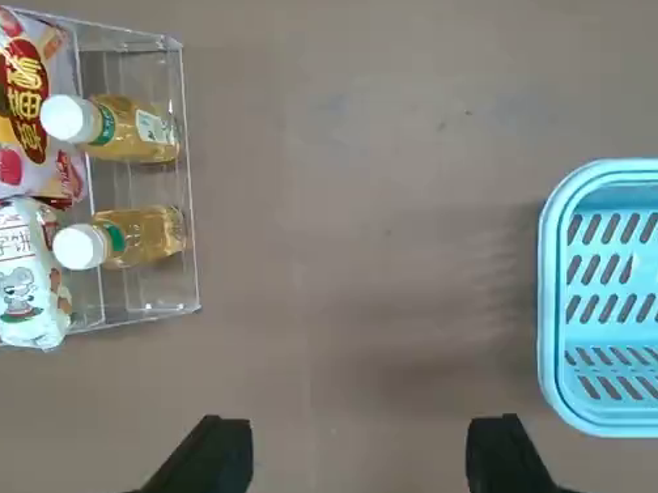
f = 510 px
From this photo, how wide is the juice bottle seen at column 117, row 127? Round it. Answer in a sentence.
The real-world width of the juice bottle seen at column 117, row 127 is close to 0.06 m.

